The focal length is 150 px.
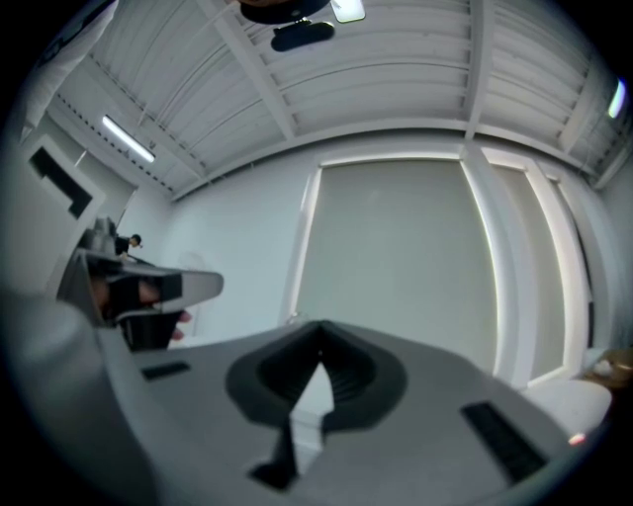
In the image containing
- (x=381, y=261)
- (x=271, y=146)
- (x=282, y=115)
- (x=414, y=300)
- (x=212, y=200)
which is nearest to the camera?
(x=414, y=300)

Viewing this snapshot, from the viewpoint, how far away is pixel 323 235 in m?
1.268

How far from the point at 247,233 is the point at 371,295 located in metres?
1.219

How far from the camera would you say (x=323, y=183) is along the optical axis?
149.7 centimetres

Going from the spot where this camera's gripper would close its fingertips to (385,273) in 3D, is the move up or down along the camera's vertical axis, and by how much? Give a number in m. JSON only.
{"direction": "down", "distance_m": 0.110}

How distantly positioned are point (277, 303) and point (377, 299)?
68.6 cm

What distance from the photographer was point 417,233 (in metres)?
0.994

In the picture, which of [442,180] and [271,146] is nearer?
[442,180]

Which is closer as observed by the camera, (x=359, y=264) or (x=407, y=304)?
(x=407, y=304)

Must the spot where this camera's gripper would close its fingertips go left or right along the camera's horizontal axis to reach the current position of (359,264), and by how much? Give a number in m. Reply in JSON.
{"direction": "right", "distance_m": 0.311}

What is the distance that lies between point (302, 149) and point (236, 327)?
1.991 m

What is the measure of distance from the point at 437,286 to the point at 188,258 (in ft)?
7.053

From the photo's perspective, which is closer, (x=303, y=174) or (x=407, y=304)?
(x=407, y=304)

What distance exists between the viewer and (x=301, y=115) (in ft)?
4.299

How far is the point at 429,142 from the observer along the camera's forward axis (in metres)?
1.055

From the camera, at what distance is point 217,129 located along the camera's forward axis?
4.792 ft

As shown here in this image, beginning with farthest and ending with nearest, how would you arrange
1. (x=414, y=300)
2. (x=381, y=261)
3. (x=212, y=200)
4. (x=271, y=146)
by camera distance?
(x=212, y=200) → (x=271, y=146) → (x=381, y=261) → (x=414, y=300)

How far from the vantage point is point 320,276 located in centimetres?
114.8

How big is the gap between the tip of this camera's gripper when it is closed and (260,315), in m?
1.077

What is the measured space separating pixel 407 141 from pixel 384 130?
328mm

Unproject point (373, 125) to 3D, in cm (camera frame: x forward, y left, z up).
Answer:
(115.3, -53.4, 121.4)

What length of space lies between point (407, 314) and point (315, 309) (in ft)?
2.118

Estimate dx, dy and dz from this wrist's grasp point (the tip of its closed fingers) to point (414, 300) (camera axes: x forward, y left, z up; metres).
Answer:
(0.746, -0.639, -0.281)

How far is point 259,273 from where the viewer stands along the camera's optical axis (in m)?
1.144

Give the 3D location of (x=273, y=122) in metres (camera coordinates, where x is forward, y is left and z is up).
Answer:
(1.397, 0.523, 1.499)

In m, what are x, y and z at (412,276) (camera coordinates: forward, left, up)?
(0.912, -0.644, -0.179)

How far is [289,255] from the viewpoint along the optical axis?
1108mm
